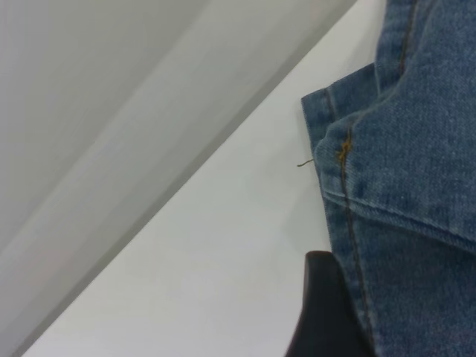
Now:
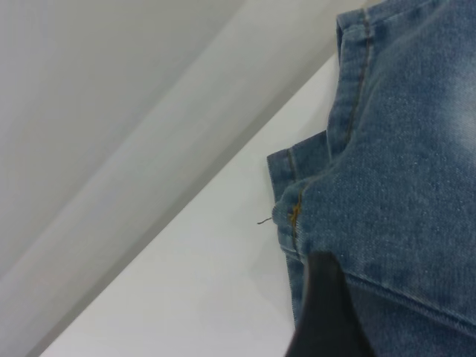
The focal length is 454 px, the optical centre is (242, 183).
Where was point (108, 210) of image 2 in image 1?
[119, 176]
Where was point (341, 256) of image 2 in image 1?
[401, 199]
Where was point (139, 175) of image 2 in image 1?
[151, 137]
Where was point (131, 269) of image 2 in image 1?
[145, 236]
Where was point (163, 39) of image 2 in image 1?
out of view
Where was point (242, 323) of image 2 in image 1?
[265, 291]
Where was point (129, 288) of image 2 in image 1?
[144, 256]
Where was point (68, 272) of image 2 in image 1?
[78, 241]
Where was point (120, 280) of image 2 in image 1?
[133, 248]
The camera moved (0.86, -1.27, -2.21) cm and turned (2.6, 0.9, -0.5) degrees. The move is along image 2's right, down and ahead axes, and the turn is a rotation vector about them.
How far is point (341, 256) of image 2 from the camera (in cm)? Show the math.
Match in image 1: (401, 199)
Lens distortion: small
Without the rotation = (401, 199) rotated by (-2.6, -0.9, 0.5) degrees = (393, 221)
Shift in x = 393 − 341 = 52 px
Pixels from centre = 393 − 242 = 151 px
Depth = (focal length × move right − pixels from centre × move ahead) / shift = (454 × 0.86 − 151 × (-2.21)) / 52 = (390.44 − (-333.71)) / 52 = 724.15 / 52 = 13.9 cm
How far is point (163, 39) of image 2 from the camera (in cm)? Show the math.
Match in image 1: out of view, so can't triangulate
Depth by eye ≈ 33.5 cm
